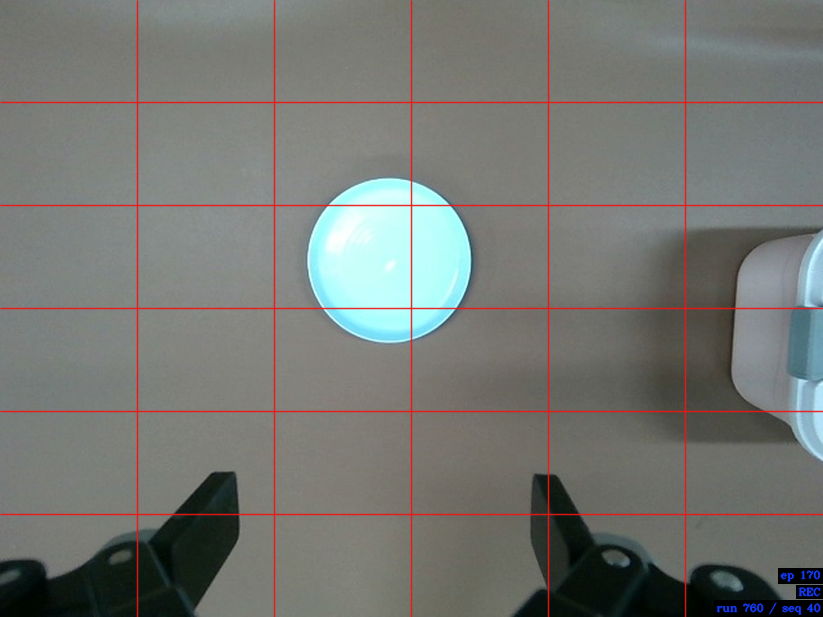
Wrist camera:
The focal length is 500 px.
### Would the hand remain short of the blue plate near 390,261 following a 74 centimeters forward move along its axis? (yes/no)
No.

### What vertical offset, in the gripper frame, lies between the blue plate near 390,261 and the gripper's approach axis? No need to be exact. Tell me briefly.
9 centimeters up relative to the gripper axis.

